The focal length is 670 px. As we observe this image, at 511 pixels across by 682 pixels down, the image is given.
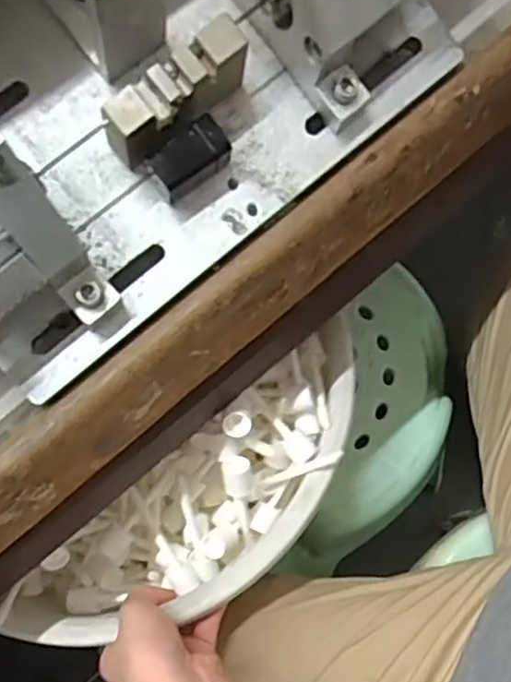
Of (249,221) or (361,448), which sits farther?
(361,448)

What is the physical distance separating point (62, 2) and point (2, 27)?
1.14 inches

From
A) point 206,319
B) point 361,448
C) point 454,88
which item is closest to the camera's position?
point 206,319

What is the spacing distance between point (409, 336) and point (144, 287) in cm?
38.2

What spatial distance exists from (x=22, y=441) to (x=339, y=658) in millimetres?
236

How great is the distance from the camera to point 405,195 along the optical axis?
0.41 metres

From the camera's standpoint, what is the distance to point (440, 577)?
1.437 feet

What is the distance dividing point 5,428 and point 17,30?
178 millimetres

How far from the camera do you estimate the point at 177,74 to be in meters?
0.33

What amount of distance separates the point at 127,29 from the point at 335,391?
244 mm

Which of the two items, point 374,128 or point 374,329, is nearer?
point 374,128

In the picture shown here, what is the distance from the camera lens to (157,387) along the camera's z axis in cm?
36.0

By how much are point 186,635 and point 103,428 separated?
162 mm

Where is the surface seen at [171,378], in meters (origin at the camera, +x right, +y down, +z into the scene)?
(-0.043, 0.025, 0.365)

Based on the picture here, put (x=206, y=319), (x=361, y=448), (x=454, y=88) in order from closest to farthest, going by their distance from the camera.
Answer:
(x=206, y=319)
(x=454, y=88)
(x=361, y=448)

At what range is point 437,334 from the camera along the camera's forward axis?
67.0 cm

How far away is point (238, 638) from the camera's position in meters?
0.43

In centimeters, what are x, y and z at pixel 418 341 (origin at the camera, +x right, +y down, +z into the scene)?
(16.2, 0.8, 66.2)

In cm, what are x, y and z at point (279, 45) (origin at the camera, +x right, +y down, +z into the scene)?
(1.5, -13.2, 36.4)

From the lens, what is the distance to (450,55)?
1.268ft

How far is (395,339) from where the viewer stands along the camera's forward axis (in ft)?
2.17

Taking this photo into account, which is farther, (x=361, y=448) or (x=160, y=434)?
(x=361, y=448)

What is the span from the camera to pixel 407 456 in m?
0.60
